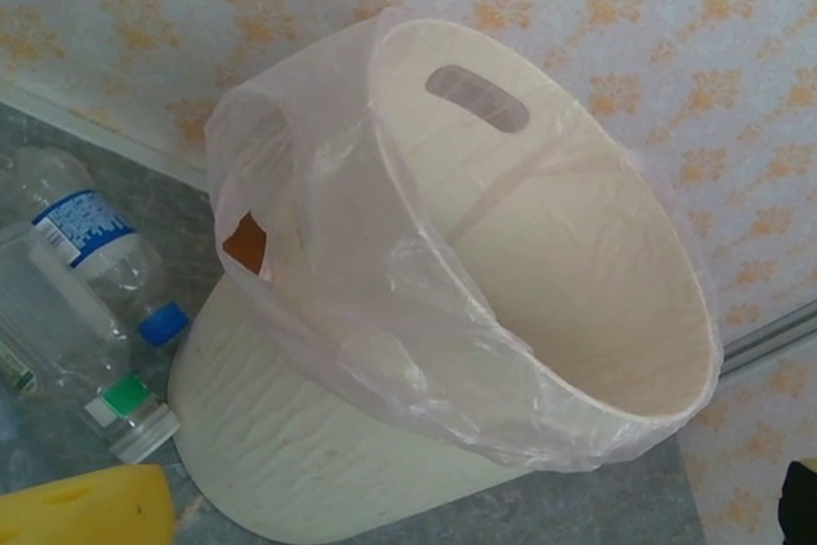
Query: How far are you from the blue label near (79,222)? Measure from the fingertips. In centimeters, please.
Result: From the end effector fingertips to the blue label near (79,222) it is 41.6 centimeters.
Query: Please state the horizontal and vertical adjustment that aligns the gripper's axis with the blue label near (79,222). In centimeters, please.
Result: The alignment correction needed for the blue label near (79,222) in the end effector's frame is 26.3 centimeters left and 8.4 centimeters down.
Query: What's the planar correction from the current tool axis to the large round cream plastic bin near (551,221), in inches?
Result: To line the gripper up with the large round cream plastic bin near (551,221) in its own frame, it should move 2.4 inches right and 4.4 inches down.
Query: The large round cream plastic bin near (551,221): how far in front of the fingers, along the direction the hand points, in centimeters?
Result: The gripper's remaining advance to be level with the large round cream plastic bin near (551,221) is 38.6 centimeters.
